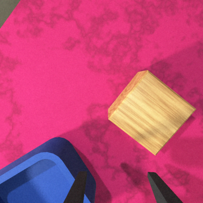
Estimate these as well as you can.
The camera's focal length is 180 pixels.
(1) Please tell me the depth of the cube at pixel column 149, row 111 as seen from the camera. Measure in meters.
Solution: approximately 0.137 m
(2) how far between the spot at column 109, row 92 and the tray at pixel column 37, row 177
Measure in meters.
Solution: approximately 0.121 m
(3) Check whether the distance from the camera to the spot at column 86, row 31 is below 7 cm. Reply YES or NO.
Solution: NO
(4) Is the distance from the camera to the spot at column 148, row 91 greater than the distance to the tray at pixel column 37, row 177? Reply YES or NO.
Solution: NO
